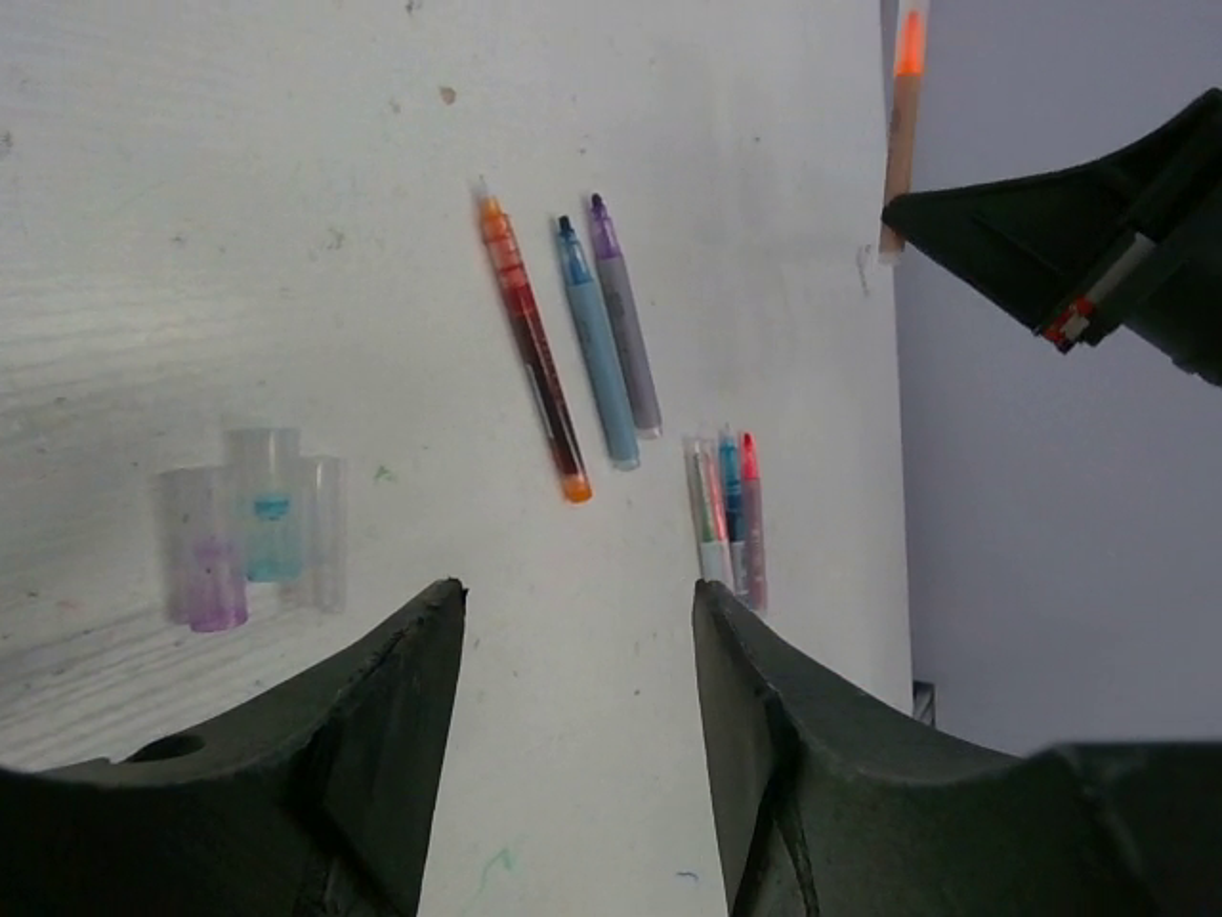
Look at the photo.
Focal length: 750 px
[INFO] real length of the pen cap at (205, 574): 3.9 cm.
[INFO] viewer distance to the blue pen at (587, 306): 28.9 cm.
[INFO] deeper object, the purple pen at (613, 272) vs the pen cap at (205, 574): The purple pen.
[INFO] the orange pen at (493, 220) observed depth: 25.0 cm.
